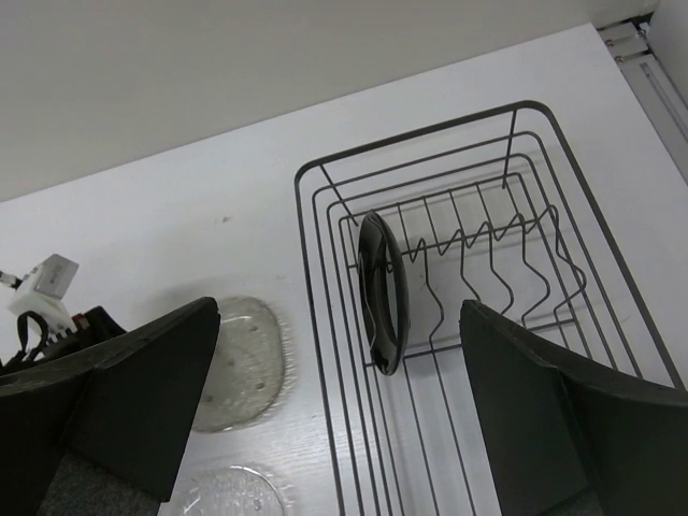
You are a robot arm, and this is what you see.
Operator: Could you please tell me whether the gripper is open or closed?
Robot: The gripper is open.
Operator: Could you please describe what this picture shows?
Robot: The picture looks down on a white surface with a dark wire dish rack holding a black plate upright, clear plate-like items to its left, and the dark fingers of a gripper in the foreground.
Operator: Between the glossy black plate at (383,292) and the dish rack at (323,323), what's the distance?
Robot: 13.0 centimeters
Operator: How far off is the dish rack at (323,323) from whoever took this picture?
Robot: 47.4 centimeters
